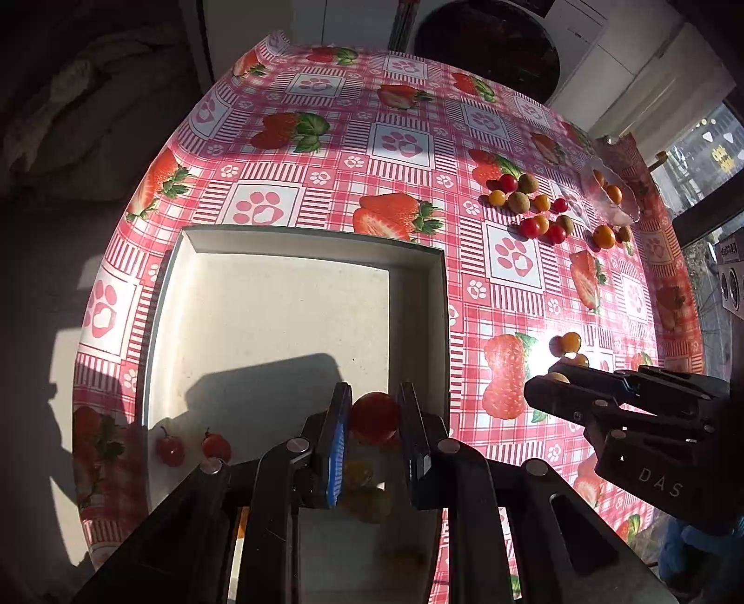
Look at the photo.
Set the gripper width for the red tomato located at (375, 414): how wide is it? (in millimeters)
=> about 21 mm
